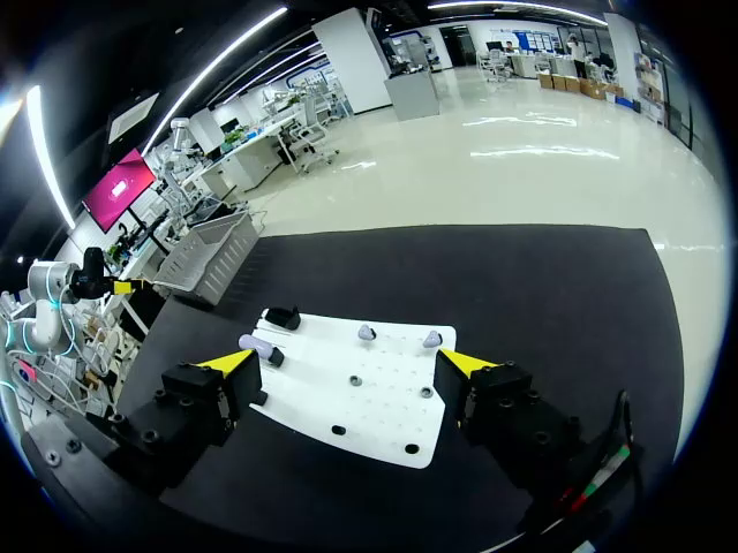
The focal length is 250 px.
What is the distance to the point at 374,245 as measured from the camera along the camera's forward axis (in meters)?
0.402

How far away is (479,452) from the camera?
6.26 inches

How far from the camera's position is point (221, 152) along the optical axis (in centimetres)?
360.2

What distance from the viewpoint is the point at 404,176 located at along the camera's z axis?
2.098 m

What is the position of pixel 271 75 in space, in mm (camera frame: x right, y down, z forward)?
(-2171, -5028, 4554)

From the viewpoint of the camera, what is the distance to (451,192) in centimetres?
168.4

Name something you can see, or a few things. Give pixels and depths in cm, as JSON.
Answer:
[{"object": "board", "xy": [381, 408], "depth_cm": 22.3}]

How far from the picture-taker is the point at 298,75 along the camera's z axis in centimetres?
456.2

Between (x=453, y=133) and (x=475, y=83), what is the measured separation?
3.259 metres

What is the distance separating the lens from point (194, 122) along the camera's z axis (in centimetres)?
439.5

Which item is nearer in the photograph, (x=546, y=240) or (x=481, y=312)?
(x=481, y=312)

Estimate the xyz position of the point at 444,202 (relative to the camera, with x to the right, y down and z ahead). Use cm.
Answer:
(64.6, -48.7, 164.5)

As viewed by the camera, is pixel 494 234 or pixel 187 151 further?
pixel 187 151

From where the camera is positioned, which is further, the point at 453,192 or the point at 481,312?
the point at 453,192

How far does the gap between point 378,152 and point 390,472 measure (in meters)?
3.022

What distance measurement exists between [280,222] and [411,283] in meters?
2.312

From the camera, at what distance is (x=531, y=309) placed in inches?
9.08

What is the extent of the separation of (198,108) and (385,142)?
221.15 inches
